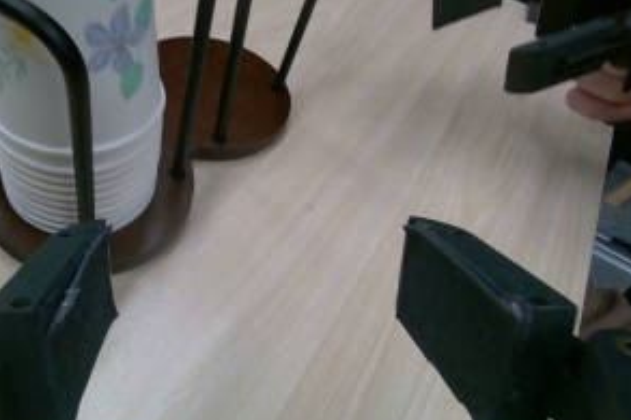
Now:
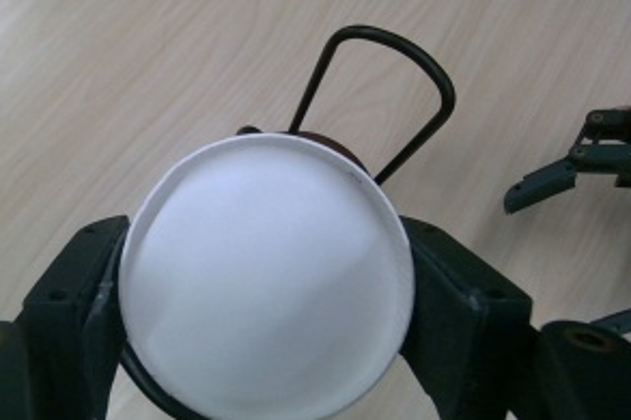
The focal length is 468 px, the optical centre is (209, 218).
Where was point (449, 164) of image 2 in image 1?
[362, 89]
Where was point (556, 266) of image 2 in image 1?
[477, 177]
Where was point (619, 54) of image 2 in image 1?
[506, 40]
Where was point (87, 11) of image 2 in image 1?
out of view
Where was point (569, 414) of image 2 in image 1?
on the gripper
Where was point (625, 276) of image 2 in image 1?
[546, 193]
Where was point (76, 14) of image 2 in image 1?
out of view
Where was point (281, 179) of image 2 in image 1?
out of view
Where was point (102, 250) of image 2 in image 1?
on the gripper
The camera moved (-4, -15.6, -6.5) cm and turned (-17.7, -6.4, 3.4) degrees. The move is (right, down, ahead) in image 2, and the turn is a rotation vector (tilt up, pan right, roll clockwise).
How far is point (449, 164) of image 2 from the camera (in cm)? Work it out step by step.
Match in image 1: (362, 89)
Lens distortion: small
Corrected for the turn = (362, 89) rotated by (17.7, 6.4, -3.4) degrees = (438, -112)
Shift in y = -112 - 164 = -276 px
Pixels from centre = -112 - 218 = -330 px
Depth = (focal length * move down - pixels from centre * move ahead) / shift = (468 * (-15.6) - (-330) * (-6.5)) / (-276) = (-7300.8 - 2145) / (-276) = -9445.8 / (-276) = 34.2 cm
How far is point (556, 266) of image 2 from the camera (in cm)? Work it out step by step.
Match in image 1: (477, 177)
Lens distortion: small
Corrected for the turn = (477, 177) rotated by (17.7, 6.4, -3.4) degrees = (573, -9)
Shift in y = -9 - 266 = -275 px
Pixels from centre = -9 - 218 = -227 px
Depth = (focal length * move down - pixels from centre * move ahead) / shift = (468 * (-15.6) - (-227) * (-6.5)) / (-275) = (-7300.8 - 1475.5) / (-275) = -8776.3 / (-275) = 31.9 cm
